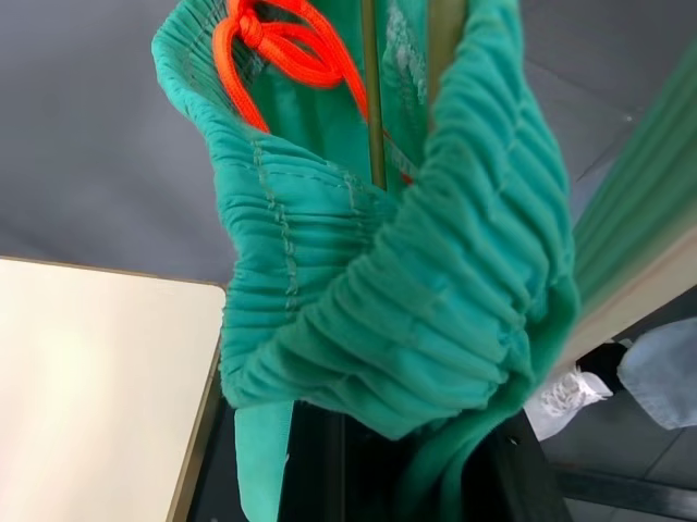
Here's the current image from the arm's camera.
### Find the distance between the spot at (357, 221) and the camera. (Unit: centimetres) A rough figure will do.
8 centimetres

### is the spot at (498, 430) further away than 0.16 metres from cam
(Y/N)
N

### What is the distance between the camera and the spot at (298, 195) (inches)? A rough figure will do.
3 inches

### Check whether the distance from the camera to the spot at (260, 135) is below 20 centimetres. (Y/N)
Y

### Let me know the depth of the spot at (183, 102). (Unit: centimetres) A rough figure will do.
9 centimetres

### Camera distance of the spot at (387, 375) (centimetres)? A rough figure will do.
6 centimetres

